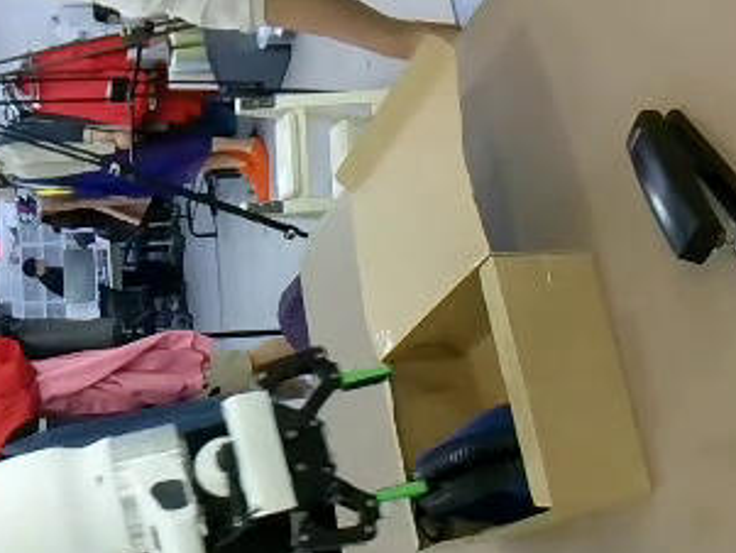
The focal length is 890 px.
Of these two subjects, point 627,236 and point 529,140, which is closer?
point 627,236

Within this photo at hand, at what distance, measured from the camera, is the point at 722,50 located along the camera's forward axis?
493 millimetres

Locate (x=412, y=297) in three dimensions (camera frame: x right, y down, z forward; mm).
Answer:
(37, 17, 737)

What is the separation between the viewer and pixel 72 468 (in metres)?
0.556

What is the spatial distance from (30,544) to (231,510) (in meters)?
0.137

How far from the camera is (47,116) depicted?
422.7 centimetres

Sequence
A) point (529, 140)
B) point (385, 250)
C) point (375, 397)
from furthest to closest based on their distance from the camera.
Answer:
point (375, 397) > point (385, 250) > point (529, 140)

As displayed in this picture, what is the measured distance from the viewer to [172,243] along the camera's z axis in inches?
260.94

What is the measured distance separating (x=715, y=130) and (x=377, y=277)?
1.235 ft

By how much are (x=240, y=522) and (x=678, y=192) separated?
34.0 centimetres

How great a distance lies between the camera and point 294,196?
9.360 ft

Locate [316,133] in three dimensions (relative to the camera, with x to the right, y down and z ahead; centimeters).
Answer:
(-17.9, -51.5, 314.2)

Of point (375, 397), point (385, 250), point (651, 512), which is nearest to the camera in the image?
point (651, 512)

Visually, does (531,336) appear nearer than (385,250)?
Yes

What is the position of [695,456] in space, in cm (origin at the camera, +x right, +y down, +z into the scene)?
(21.2, 11.1, 53.3)

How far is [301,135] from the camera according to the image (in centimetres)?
303.4

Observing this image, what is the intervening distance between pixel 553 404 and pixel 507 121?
0.273 meters

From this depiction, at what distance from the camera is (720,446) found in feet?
1.678

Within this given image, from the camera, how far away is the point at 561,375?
58.9cm

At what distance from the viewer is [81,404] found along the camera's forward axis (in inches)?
86.62

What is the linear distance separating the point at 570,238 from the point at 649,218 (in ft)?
0.315

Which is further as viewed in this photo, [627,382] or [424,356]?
[424,356]

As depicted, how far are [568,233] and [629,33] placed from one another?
16.4cm
